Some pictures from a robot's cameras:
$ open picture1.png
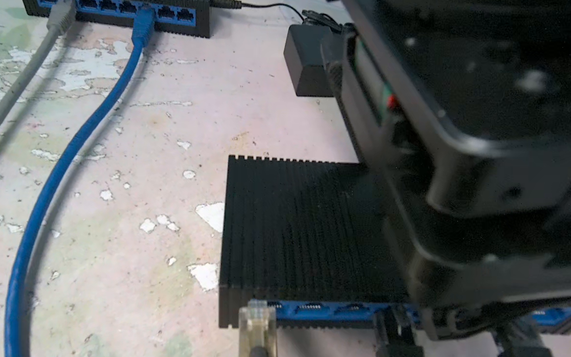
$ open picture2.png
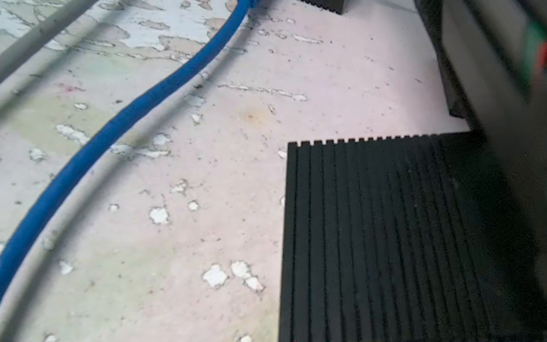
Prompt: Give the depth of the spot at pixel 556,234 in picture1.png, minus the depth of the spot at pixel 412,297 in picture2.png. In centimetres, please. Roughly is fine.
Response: -3 cm.

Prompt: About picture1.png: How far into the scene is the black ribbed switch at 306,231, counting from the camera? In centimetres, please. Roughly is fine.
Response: 12 cm.

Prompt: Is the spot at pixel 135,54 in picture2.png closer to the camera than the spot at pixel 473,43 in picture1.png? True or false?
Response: False.

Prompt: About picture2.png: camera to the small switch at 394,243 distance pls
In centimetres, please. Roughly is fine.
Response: 10 cm.

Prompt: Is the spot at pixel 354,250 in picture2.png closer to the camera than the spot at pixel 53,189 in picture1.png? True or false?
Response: True.

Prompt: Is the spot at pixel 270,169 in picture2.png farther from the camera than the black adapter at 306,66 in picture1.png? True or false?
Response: False.

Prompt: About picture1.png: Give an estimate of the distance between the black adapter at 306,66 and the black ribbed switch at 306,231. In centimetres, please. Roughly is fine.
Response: 16 cm.

